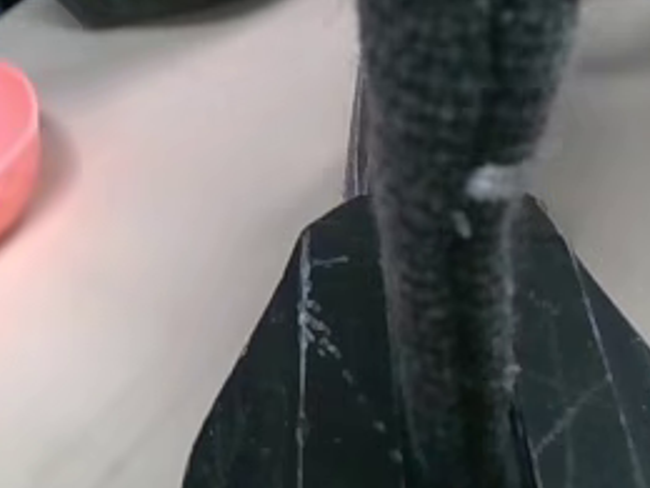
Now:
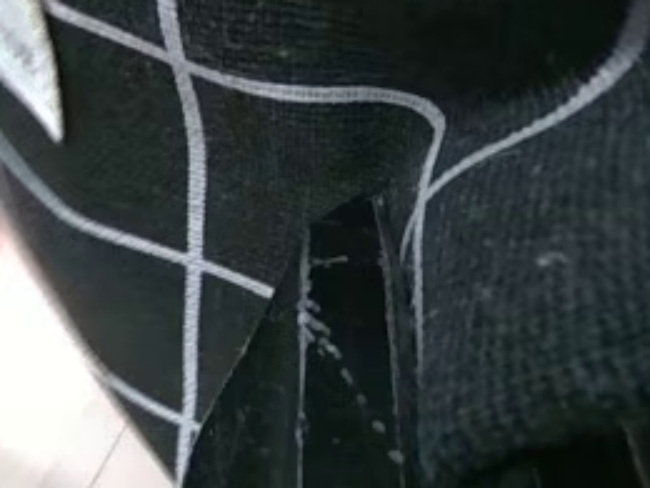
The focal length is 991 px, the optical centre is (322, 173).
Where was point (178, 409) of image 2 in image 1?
hidden
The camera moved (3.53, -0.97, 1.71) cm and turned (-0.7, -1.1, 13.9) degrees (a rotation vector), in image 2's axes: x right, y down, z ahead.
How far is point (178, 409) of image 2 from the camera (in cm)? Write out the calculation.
Same point in image 1: hidden, so can't triangulate
Depth by eye ≈ 15.4 cm
